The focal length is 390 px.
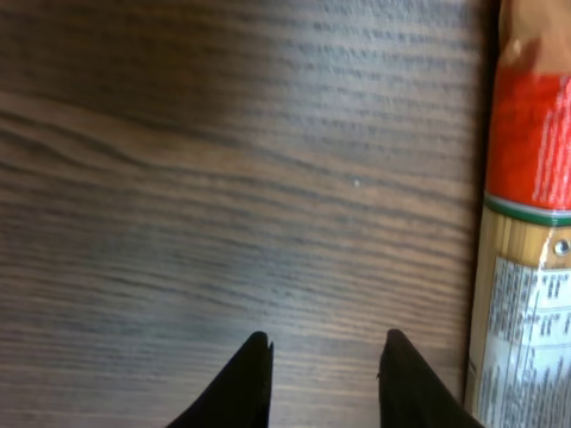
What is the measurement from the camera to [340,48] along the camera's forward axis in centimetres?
11.6

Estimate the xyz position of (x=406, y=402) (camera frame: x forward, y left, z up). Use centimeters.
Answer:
(6.1, -2.0, -3.1)

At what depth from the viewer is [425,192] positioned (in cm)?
13.6

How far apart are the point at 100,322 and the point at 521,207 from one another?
149mm

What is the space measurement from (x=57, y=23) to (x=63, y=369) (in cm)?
12.0

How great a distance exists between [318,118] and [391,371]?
0.081m

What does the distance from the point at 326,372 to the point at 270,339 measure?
31mm

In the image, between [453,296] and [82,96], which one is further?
[453,296]

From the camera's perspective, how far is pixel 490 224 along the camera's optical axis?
0.411 ft

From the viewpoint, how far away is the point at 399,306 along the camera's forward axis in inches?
6.05

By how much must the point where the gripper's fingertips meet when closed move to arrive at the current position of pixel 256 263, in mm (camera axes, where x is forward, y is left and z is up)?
(46, 18, 16)

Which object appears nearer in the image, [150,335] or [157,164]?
[157,164]

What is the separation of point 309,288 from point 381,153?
5.7 cm

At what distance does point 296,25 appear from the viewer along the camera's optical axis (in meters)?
0.113

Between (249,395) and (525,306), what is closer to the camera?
(249,395)

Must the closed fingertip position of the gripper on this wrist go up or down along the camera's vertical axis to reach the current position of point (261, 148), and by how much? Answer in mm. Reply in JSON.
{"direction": "up", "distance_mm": 55}

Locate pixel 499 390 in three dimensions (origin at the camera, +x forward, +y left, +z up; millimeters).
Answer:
(142, -83, -69)

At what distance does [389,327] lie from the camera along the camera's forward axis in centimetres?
15.7

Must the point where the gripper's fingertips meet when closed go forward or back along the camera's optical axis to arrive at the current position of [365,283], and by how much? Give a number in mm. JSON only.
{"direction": "forward", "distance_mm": 53}

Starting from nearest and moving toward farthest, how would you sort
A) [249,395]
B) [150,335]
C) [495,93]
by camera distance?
1. [249,395]
2. [495,93]
3. [150,335]

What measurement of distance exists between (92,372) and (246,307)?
0.212 feet

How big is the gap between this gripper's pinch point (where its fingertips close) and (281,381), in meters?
0.078

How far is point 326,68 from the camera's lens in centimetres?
11.8

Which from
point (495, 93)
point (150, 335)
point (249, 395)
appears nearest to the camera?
point (249, 395)

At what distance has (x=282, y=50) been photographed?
4.54 inches

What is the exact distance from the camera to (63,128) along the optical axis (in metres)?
0.119

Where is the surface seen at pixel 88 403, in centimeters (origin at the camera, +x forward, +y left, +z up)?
(15.9, 7.7, -7.5)
